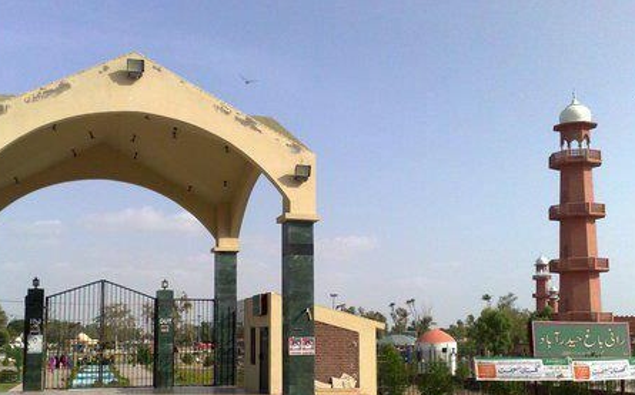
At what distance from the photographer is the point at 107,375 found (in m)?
27.1

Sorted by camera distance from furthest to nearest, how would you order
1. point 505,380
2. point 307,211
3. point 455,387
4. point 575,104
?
1. point 575,104
2. point 455,387
3. point 505,380
4. point 307,211

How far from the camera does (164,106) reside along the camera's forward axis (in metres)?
16.3

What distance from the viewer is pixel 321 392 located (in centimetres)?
1816

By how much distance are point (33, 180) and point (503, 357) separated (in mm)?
12530

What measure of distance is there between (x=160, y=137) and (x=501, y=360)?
9.65m

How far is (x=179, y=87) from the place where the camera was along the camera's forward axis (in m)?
16.5

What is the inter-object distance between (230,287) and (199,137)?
18.1 feet

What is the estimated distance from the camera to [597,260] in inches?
1775

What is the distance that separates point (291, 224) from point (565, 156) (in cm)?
3269

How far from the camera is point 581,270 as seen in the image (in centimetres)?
4520

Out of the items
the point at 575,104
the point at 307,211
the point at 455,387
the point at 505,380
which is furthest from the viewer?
the point at 575,104

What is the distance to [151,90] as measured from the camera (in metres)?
16.3

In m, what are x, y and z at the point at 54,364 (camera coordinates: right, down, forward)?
(-10.07, 6.40, 32.29)

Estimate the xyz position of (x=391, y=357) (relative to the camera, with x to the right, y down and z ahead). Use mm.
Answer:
(1990, 4291, 22818)

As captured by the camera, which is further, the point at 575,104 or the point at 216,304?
the point at 575,104

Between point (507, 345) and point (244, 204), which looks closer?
point (244, 204)

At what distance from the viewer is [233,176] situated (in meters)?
21.6

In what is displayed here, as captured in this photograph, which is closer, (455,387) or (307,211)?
(307,211)

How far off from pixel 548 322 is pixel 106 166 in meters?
11.8

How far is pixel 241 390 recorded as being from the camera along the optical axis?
20.8 metres

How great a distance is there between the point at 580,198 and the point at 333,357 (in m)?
29.7

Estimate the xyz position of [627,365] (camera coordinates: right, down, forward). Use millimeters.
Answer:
(7695, 4187, 21271)
